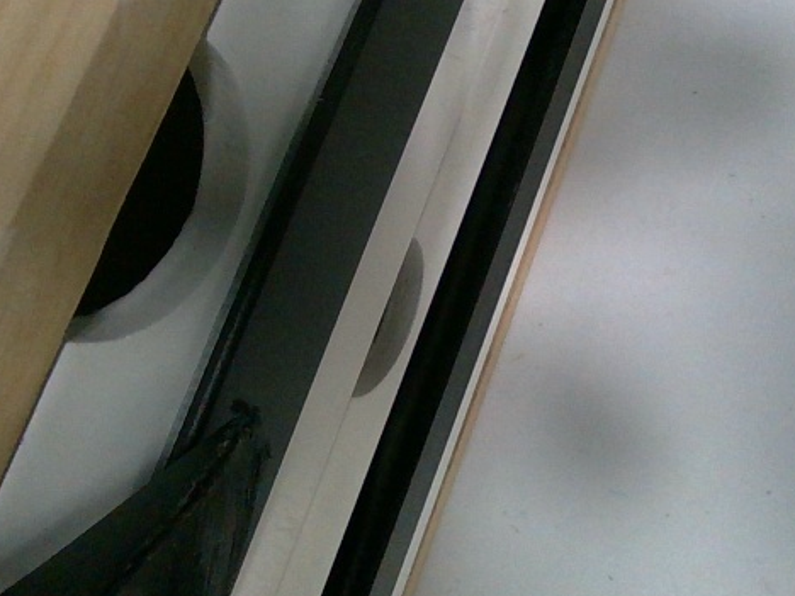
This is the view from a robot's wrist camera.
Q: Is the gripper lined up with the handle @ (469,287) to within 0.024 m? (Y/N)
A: Y
